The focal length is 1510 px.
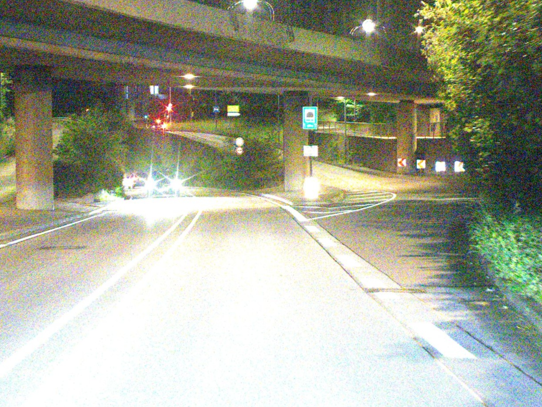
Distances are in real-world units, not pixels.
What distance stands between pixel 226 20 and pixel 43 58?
304 inches

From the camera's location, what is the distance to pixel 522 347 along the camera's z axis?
44.8 ft

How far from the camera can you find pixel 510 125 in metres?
18.3

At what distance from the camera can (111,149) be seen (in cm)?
7220

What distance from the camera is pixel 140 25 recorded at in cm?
4781

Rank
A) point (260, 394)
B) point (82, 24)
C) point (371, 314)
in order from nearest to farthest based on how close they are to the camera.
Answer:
point (260, 394) < point (371, 314) < point (82, 24)

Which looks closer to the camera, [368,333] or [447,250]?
[368,333]

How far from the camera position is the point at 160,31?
164ft

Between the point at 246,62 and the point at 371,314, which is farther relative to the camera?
the point at 246,62

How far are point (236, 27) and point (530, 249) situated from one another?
121 feet

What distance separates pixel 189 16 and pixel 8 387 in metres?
39.3

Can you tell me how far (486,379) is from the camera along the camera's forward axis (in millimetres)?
11572

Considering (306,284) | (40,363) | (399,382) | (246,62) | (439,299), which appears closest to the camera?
(399,382)

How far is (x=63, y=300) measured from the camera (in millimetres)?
18319

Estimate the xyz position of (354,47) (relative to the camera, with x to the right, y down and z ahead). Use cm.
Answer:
(380, -709, 6908)

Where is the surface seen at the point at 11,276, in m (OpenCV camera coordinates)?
(-3.89, 1.08, 22.63)

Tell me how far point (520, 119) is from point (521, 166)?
637 mm

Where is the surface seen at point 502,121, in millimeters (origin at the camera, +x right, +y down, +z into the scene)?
(2826, -997, 18429)

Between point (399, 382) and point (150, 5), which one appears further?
point (150, 5)

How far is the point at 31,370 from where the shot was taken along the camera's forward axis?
11905 millimetres

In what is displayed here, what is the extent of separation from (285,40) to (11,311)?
43.9 m

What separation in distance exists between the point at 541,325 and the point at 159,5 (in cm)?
3286

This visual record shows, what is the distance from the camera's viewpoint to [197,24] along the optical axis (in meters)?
50.3
